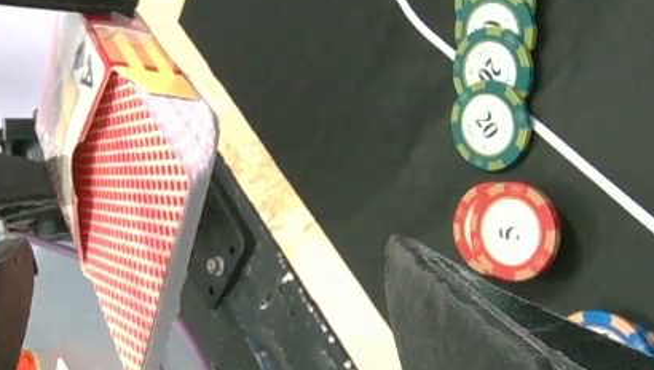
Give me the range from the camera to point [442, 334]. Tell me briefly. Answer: Along the camera's viewing axis, point [442, 334] is 11.8 cm out.
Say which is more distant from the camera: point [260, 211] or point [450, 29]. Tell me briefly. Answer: Of point [260, 211] and point [450, 29], the one sitting further away is point [260, 211].
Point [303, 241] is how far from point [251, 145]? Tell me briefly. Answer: The segment joining point [251, 145] and point [303, 241] has a length of 8.7 cm.
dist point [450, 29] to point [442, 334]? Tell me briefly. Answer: Taking depth into account, point [450, 29] and point [442, 334] are 25.1 cm apart.
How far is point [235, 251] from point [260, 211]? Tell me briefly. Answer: From point [235, 251] to point [260, 211] it is 3.4 cm.
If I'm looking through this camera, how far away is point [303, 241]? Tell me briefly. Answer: Measured from the camera, point [303, 241] is 42.8 cm away.
